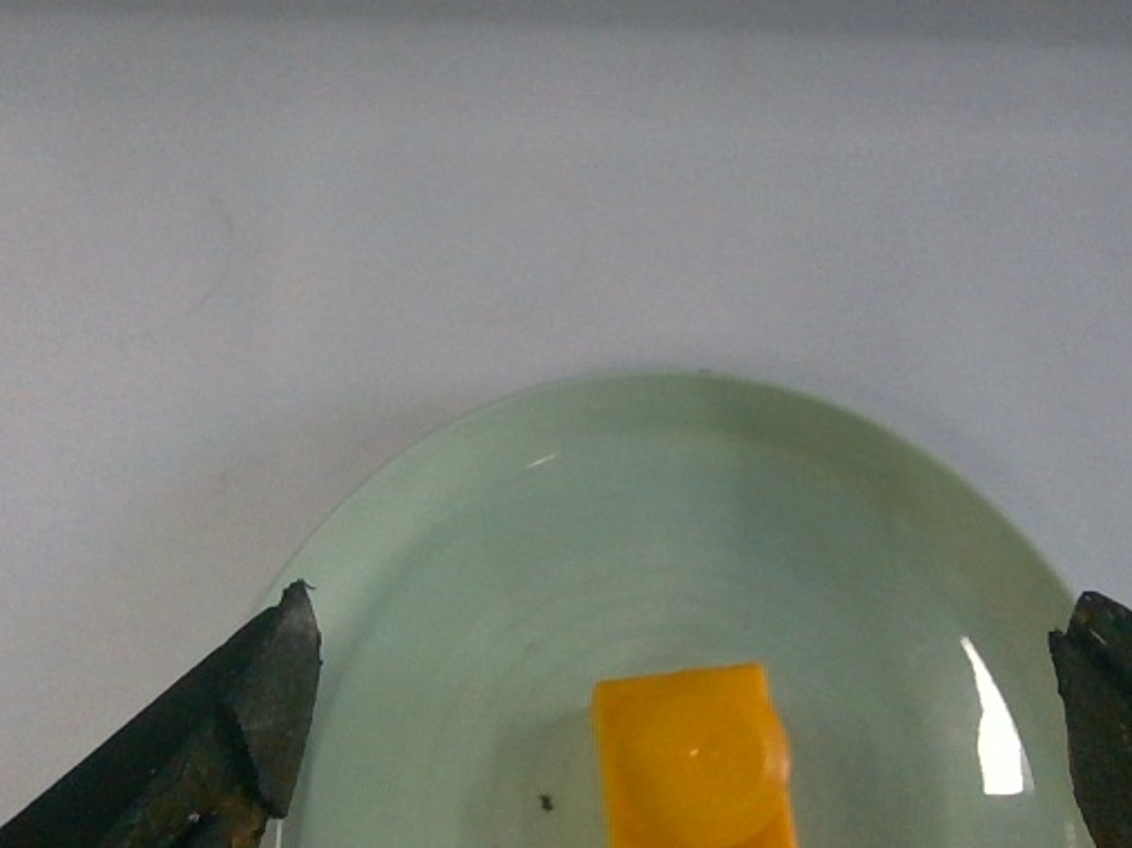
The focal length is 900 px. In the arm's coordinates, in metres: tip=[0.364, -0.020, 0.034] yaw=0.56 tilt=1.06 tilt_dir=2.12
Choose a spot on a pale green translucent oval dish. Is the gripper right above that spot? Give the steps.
Pale green translucent oval dish: pixel (590, 530)
Spot straight below the gripper: (665, 727)
Gap right in the image: about -0.011 m
Gap up in the image: about 0.055 m
Image right, in the arm's axes = (cos(yaw), sin(yaw)) = (cos(0.56), sin(0.56)) = (0.847, 0.531)
Image up, in the arm's axes = (-sin(yaw), cos(yaw)) = (-0.531, 0.847)
Move = gap right * image right + gap up * image up = -0.011 * (0.847, 0.531) + 0.055 * (-0.531, 0.847) = (-0.039, 0.041) m
New position = tip + move = (0.364, -0.020) + (-0.039, 0.041) = (0.325, 0.021) m
Distance to move = sqrt((-0.039)^2 + 0.041^2) = 0.057 m
Lined up (within 0.02 m)? 0.057 >= 0.02, so no
